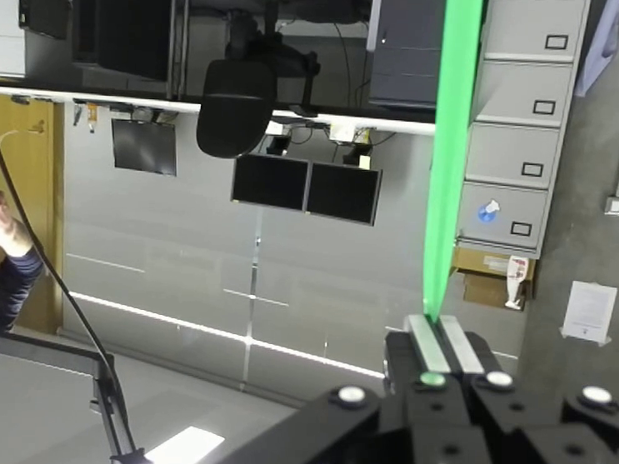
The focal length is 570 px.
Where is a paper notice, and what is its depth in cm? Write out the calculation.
Location: (588, 311)
Edge pixels: (583, 340), (597, 283)
Span in pixels = sqrt((597 - 583)^2 + (340 - 283)^2) = 59 px
Physical span ≈ 30.5 cm
Distance from the camera = focal length * physical span / span in pixels = 570 * 30.5 / 59 = 294.7 cm
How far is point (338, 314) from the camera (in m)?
3.874
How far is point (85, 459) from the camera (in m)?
2.664
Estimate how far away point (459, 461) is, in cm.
9.1
